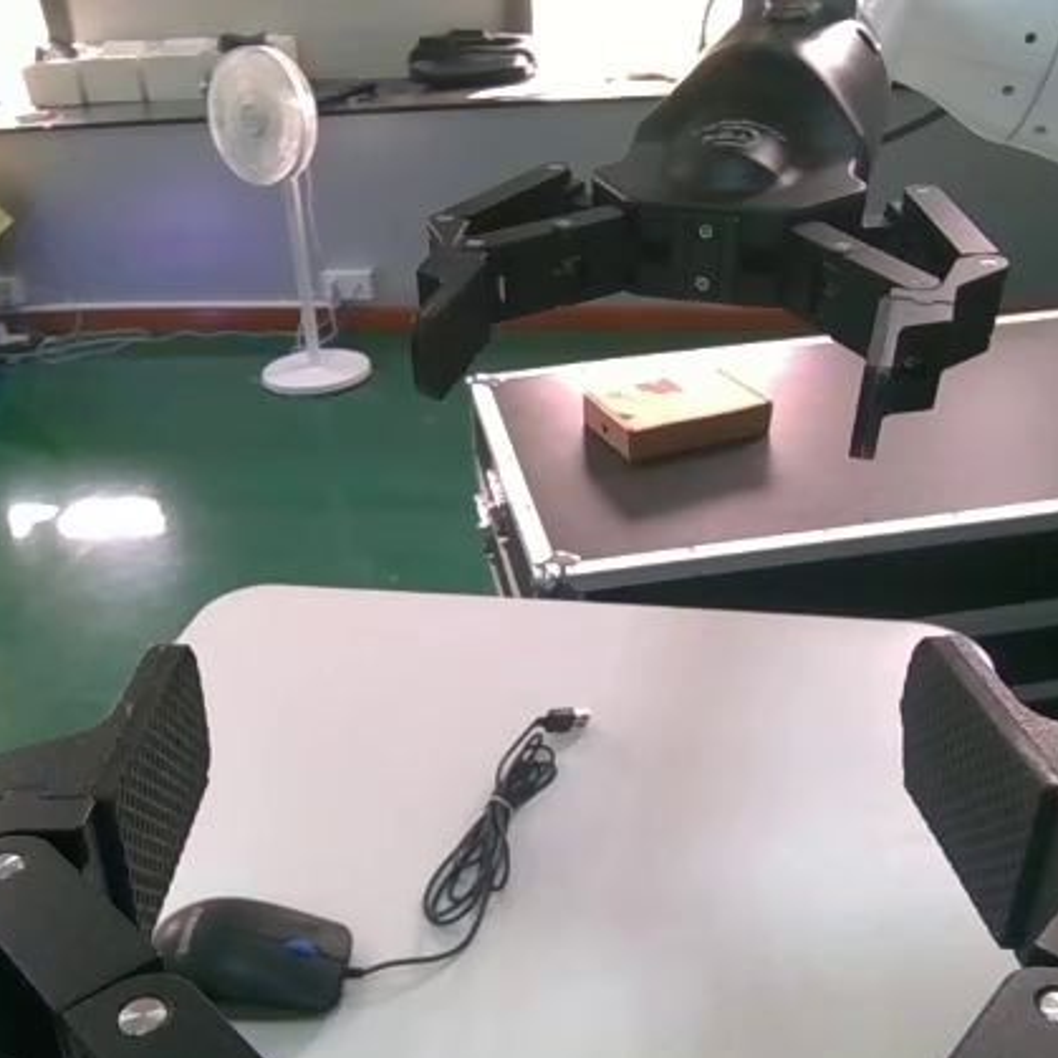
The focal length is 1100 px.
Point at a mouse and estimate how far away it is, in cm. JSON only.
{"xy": [261, 953], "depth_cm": 54.4}
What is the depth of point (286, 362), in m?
3.549
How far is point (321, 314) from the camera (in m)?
3.756
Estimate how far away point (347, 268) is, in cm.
386.2
